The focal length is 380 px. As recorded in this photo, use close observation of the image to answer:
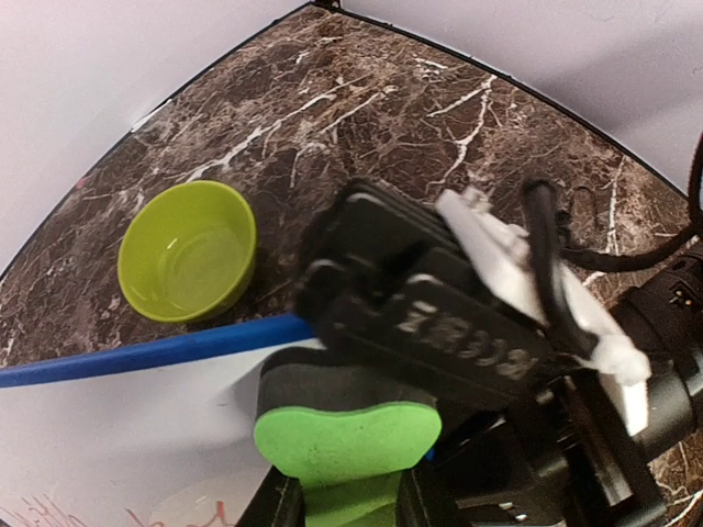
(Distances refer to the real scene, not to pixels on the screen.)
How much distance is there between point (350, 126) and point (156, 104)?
271mm

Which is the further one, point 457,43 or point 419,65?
point 457,43

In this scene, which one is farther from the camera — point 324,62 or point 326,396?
point 324,62

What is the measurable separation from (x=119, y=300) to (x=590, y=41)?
561 millimetres

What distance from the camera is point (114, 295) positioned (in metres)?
0.302

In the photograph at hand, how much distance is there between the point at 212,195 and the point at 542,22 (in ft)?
1.357

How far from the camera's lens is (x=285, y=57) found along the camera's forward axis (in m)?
0.415

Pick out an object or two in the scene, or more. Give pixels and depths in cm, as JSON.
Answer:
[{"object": "lime-green bowl", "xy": [187, 264], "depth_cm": 29.7}, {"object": "green eraser", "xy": [346, 433], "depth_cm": 6.9}]

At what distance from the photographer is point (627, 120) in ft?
1.131

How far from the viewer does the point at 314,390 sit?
7.2cm

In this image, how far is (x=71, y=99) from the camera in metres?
0.321

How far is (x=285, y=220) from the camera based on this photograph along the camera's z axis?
31.8 cm

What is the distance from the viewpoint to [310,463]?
72 mm

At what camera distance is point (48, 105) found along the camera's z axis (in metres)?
0.301

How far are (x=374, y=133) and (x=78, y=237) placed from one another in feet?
1.073

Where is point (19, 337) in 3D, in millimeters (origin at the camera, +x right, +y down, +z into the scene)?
(-343, 77, 292)

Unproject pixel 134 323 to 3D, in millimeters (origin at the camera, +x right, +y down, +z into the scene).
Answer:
(-179, 51, 290)

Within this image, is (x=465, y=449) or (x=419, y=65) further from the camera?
(x=419, y=65)
